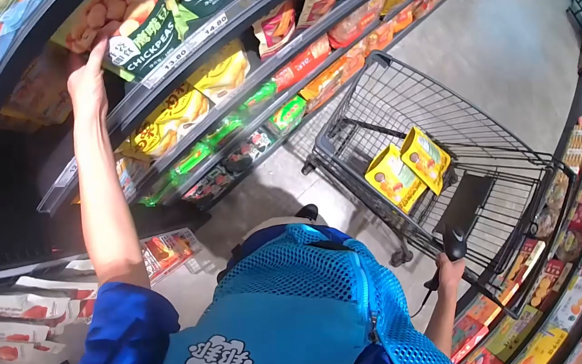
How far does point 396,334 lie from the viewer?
251 mm

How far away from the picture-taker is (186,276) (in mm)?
1354

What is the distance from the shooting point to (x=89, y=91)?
28.4 centimetres

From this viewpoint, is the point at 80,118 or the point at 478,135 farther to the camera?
the point at 478,135

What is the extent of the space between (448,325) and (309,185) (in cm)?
104.7

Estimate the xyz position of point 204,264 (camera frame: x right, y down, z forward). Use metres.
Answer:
(-0.466, 0.464, 1.440)

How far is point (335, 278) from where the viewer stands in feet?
1.053

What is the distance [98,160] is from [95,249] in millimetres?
124

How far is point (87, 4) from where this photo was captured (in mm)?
226

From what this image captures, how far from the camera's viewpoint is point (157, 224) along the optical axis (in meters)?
1.133

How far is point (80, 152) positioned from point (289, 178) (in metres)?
1.170

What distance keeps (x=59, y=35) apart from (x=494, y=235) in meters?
1.117

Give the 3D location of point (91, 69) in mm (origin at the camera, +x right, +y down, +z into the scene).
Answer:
(-262, -147, 278)

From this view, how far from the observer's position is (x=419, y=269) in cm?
138.9

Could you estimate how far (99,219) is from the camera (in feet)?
1.017

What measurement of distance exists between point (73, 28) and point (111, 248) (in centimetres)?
30.1

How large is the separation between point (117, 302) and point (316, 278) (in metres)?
0.232

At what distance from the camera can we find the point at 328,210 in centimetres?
143.5

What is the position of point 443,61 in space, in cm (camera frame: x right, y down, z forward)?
(97.5, -71.6, 142.9)
